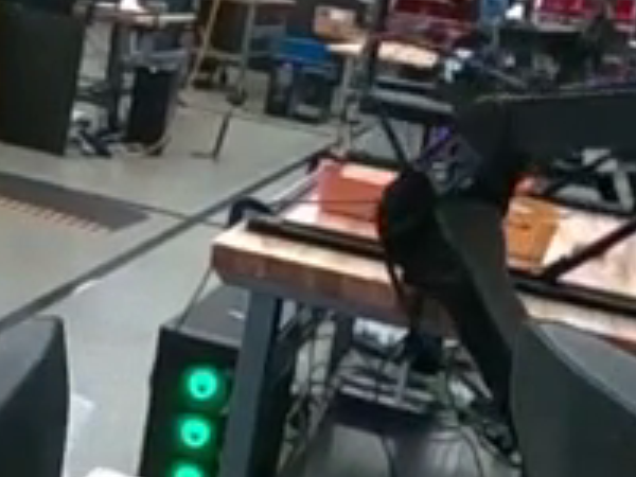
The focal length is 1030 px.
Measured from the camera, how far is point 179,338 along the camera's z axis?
2289 mm

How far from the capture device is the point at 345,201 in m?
2.111

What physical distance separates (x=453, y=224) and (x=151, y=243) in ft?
13.387

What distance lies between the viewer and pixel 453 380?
288.0 centimetres

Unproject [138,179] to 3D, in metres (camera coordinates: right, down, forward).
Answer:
(-1.020, -0.333, 5.714)

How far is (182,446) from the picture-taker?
2293 millimetres

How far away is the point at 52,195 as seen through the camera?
5141 millimetres

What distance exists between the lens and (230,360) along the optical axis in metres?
2.220

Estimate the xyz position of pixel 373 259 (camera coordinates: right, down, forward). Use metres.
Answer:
(0.092, 0.035, 1.855)

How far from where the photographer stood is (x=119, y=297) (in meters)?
3.947

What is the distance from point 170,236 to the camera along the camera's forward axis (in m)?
4.860

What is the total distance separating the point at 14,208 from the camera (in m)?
4.788

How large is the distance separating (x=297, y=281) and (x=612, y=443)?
65.64 inches

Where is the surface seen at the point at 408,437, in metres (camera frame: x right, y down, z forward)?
(0.229, 0.522, 2.786)
